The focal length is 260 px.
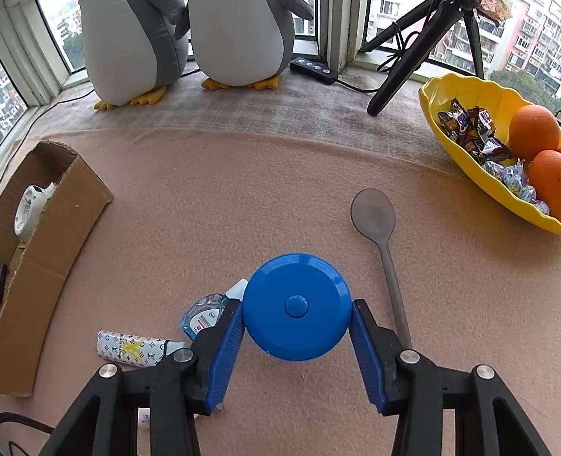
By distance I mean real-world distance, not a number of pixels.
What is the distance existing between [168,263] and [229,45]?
0.241 meters

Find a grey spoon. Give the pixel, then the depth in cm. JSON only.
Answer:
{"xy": [380, 248], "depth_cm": 18.2}

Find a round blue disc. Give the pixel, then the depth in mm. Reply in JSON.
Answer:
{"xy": [297, 306], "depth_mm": 109}

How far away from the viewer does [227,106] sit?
0.288 meters

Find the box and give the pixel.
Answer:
(51, 248)

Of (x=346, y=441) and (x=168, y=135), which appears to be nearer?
(x=346, y=441)

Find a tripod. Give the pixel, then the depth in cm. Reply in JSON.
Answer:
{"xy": [423, 39], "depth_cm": 18.2}

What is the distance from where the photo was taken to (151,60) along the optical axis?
271 mm

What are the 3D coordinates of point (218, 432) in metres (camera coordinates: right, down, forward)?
(-0.044, 0.137, 0.136)

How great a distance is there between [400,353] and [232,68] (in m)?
0.321

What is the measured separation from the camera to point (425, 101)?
183mm

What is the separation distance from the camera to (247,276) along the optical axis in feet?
0.616

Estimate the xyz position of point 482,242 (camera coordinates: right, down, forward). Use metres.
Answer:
(0.176, 0.011, 0.182)

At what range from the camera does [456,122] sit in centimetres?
20.1

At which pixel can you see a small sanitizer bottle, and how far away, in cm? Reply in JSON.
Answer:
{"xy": [205, 317], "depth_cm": 15.9}

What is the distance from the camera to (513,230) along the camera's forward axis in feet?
0.600

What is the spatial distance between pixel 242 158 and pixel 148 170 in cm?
10.4

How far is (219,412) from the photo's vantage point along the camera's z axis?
0.470 ft

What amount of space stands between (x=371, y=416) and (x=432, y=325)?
7.8 centimetres

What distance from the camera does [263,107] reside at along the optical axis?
28.0 cm

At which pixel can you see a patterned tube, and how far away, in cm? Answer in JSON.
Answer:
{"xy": [132, 347], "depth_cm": 15.7}

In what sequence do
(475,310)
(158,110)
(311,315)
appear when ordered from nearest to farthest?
(311,315) < (475,310) < (158,110)

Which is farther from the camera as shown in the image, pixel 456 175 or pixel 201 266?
pixel 456 175
